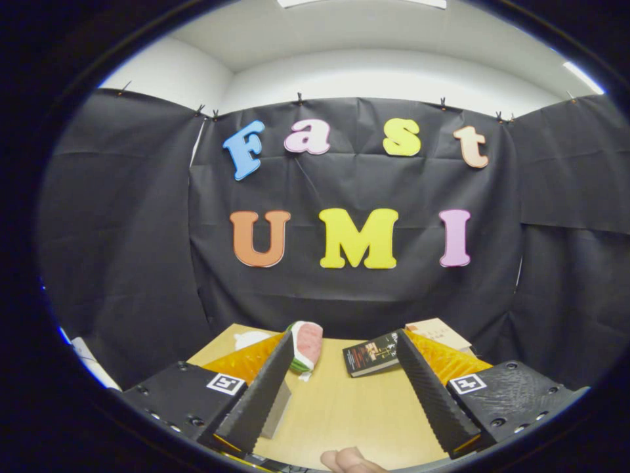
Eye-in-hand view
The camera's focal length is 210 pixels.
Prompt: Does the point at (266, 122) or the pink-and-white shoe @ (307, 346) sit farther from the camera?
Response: The point at (266, 122).

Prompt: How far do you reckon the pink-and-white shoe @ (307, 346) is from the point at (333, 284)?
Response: 15.0 inches.

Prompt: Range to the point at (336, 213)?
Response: 38.3 inches.

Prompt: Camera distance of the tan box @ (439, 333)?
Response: 23.4 inches.

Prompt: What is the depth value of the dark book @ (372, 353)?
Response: 24.5 inches.

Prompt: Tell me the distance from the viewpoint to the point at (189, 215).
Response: 43.8 inches.

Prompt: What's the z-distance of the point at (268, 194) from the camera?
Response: 41.2 inches.

